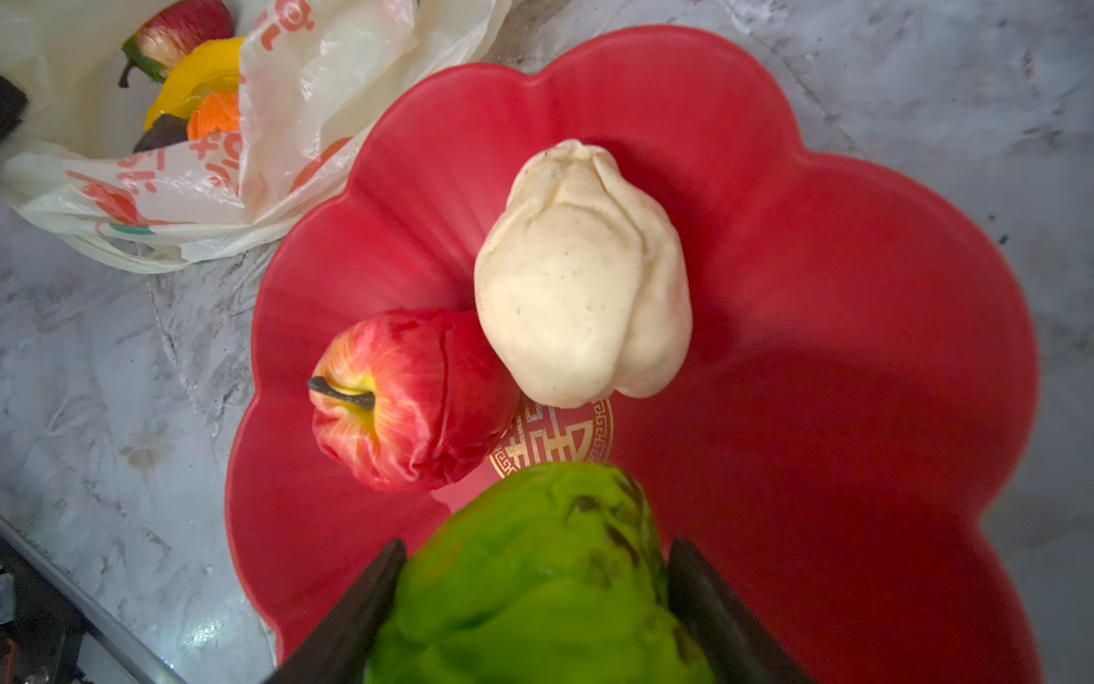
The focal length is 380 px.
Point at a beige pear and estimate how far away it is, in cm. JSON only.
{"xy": [583, 279], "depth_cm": 9.9}
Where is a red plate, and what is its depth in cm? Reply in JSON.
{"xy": [828, 294], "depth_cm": 10.9}
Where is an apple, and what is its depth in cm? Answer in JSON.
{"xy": [409, 402], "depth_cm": 11.5}
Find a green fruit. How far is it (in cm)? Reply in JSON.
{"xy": [532, 591], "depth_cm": 6.5}
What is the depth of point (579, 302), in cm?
10.0
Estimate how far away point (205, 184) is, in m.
0.196
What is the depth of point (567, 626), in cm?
6.1
